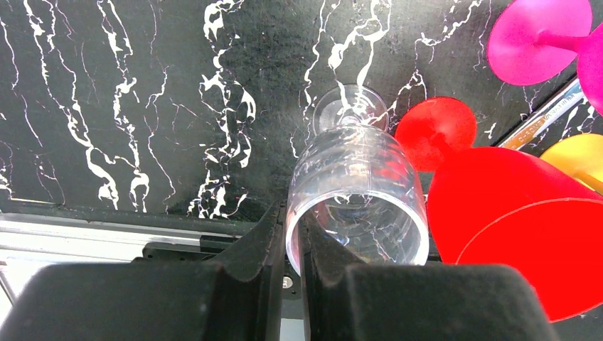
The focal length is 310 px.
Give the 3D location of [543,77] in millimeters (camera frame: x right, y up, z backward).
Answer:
(210, 81, -257)

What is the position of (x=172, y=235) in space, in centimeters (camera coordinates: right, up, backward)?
(-14.8, -7.4, -36.7)

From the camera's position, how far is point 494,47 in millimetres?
249

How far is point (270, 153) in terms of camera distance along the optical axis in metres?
0.307

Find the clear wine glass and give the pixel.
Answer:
(352,177)

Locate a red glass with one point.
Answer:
[512,213]

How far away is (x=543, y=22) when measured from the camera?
0.238 m

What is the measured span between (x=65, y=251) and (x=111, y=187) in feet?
0.444

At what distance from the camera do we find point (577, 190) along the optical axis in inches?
5.22

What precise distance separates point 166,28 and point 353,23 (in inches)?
6.11

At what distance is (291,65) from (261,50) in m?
0.029

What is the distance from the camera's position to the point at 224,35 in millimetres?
257

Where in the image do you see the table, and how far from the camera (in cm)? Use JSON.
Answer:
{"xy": [142, 106], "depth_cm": 29.1}

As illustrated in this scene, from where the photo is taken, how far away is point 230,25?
0.253 meters

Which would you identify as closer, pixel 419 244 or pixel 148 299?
pixel 148 299

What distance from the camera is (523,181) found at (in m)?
0.144

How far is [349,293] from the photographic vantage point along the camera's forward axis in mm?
33

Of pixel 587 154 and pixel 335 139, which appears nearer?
pixel 335 139

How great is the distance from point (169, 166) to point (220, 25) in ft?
0.493

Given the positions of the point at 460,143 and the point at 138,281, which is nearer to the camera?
the point at 138,281
